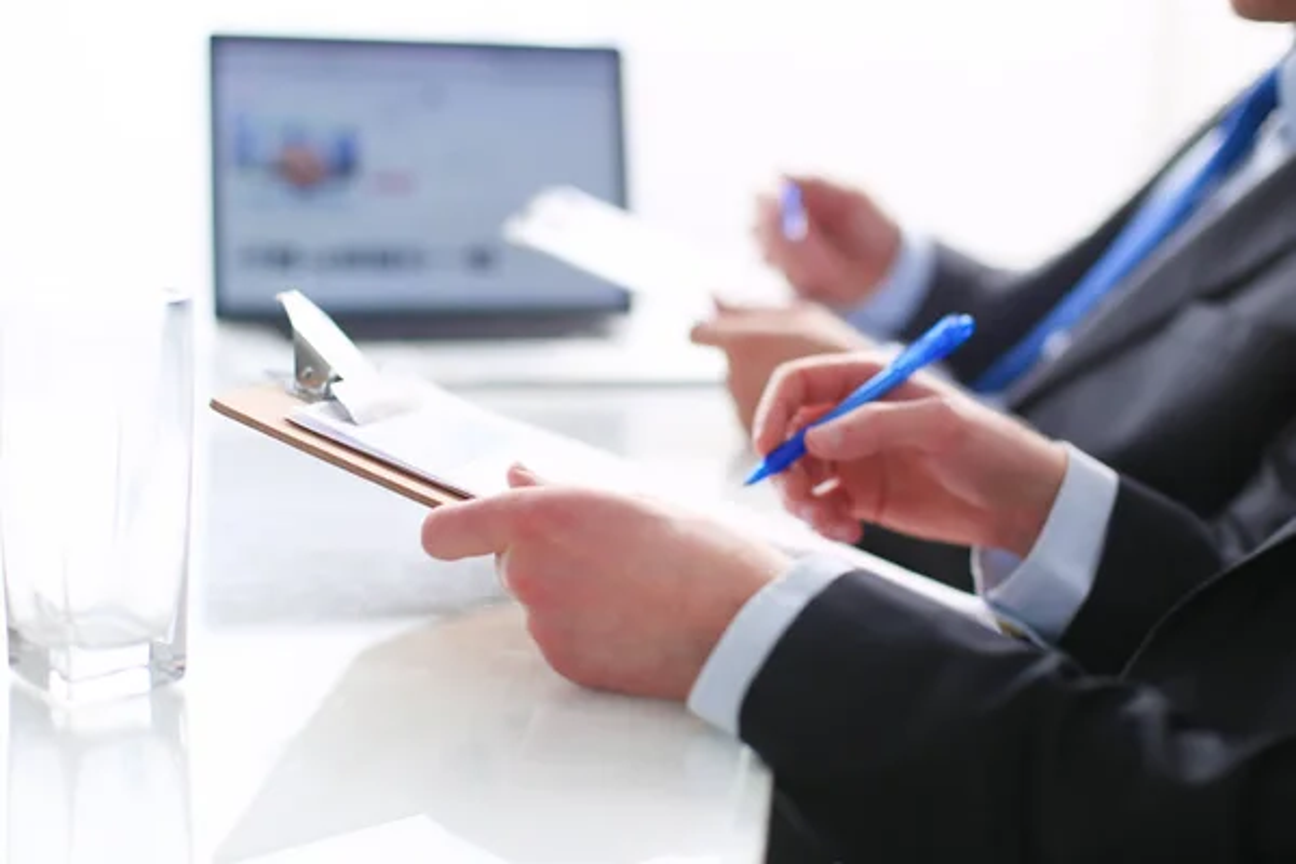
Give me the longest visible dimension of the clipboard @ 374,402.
317 mm
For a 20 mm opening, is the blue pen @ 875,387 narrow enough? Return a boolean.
true
